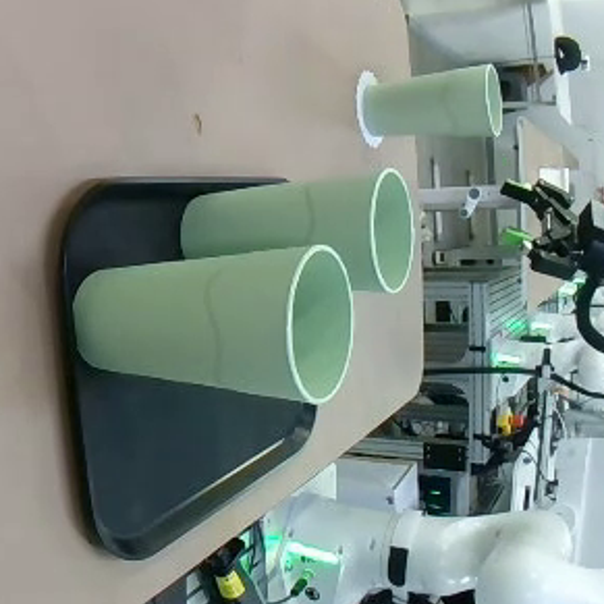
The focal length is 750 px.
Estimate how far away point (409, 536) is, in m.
0.985
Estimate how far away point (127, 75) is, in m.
0.490
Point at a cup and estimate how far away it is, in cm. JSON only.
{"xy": [362, 216], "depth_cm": 47.0}
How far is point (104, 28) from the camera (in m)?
0.464
